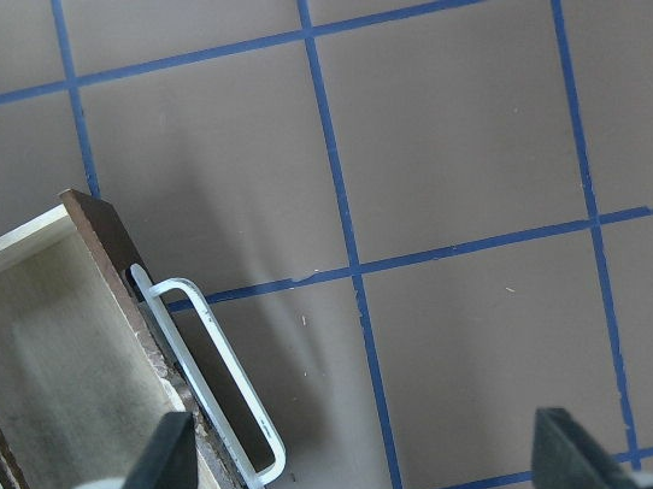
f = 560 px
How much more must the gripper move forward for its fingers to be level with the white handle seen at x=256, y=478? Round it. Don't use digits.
nine inches
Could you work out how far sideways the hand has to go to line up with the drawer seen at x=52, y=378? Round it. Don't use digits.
ten inches left
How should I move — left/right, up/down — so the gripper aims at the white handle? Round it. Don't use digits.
three inches left, six inches down
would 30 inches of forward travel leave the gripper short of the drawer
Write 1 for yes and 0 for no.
0
